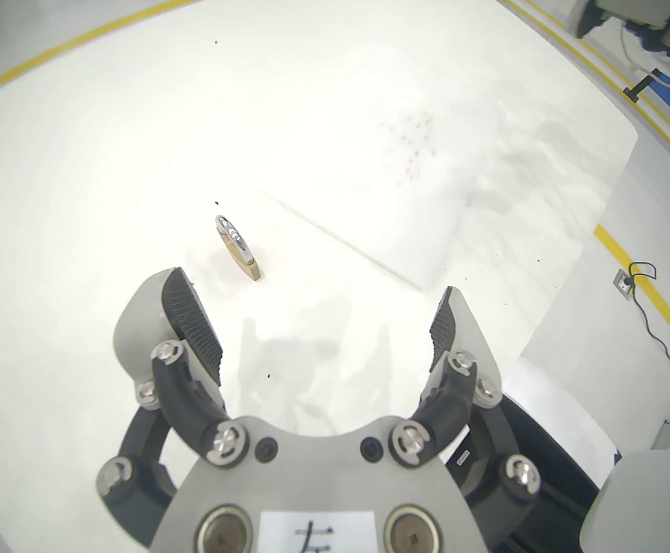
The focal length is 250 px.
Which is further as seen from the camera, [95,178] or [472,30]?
[472,30]

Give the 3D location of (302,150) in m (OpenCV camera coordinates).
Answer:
(-0.025, -0.135, 0.265)

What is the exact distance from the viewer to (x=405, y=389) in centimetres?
21.7

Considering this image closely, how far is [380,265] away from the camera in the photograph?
24.4cm

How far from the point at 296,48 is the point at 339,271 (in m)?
0.302

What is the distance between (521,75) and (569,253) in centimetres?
31.4

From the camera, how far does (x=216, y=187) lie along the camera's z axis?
0.239 m

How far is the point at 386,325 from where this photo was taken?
0.751 ft

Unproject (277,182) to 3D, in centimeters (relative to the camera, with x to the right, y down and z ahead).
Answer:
(-4.8, -9.5, 25.0)

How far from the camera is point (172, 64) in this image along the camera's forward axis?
0.272 meters

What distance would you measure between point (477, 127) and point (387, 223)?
0.667 ft

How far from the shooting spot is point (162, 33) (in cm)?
28.3

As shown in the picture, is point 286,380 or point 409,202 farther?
point 409,202

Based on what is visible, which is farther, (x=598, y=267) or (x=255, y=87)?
(x=598, y=267)

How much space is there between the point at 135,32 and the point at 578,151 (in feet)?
2.092

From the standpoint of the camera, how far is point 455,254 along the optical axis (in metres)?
0.261

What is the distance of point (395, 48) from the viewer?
13.29 inches

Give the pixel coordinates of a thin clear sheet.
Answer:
(398,209)

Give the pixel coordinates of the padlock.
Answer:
(238, 246)
